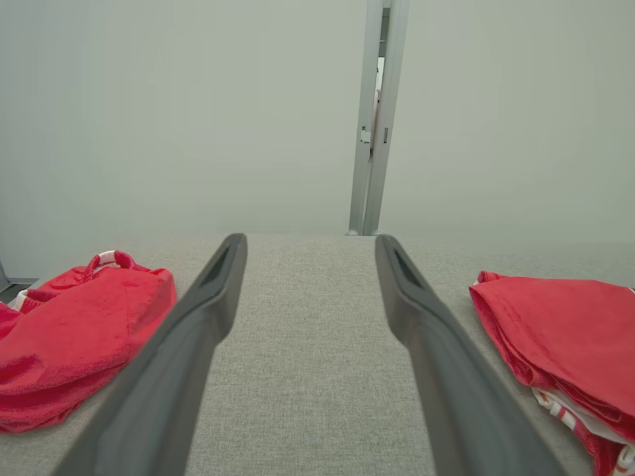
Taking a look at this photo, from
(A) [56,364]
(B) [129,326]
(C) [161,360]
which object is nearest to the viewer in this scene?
(C) [161,360]

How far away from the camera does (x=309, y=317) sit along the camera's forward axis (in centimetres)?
33.3

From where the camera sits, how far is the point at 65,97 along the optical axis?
0.671 metres

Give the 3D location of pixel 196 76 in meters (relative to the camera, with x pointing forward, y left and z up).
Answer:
(0.673, 0.264, 0.353)

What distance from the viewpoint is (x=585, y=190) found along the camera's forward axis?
0.831 meters

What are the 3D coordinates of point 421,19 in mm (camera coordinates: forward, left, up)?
(654, -216, 453)

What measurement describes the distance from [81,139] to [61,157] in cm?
7.4

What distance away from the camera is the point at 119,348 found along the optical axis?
247 mm

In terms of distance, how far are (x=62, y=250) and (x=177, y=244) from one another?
1.991 feet

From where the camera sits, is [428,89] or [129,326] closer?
[129,326]

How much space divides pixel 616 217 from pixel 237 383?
41.96 inches

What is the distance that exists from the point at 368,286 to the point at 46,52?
0.828m

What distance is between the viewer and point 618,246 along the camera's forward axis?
0.553 metres

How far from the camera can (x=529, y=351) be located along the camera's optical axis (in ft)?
0.905

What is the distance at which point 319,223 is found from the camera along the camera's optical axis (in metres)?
0.839

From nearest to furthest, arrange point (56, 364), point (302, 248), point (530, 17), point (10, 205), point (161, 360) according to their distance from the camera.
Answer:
1. point (161, 360)
2. point (56, 364)
3. point (302, 248)
4. point (530, 17)
5. point (10, 205)

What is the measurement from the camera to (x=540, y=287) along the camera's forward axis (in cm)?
32.6

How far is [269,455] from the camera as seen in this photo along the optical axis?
0.717ft

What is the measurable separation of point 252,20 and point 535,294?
27.02 inches

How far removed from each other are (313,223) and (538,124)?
1.895ft

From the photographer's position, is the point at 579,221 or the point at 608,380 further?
the point at 579,221

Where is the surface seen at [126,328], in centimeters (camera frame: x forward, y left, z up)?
(25.8, 15.8, -7.5)

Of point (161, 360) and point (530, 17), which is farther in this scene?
point (530, 17)
